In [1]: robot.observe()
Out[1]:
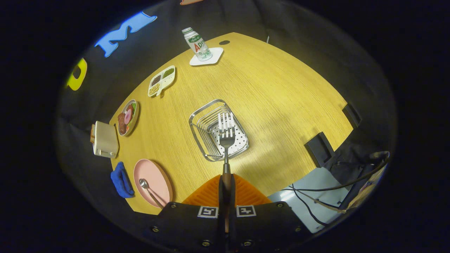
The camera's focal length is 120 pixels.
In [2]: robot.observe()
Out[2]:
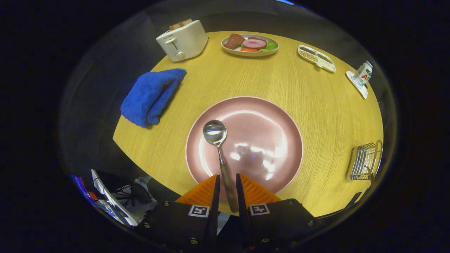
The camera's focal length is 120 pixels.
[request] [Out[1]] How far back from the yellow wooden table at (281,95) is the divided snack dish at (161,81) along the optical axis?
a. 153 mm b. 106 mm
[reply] a.
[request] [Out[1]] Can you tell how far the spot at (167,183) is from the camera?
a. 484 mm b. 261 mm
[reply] b.
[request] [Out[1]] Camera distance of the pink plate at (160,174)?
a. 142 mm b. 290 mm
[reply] b.
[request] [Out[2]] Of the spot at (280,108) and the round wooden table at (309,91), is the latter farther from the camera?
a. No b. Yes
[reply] b.
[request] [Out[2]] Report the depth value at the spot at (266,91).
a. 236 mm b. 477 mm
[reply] a.
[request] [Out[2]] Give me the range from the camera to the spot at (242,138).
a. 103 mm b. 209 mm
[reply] b.
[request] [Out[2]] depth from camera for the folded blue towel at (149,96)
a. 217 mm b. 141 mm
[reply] a.
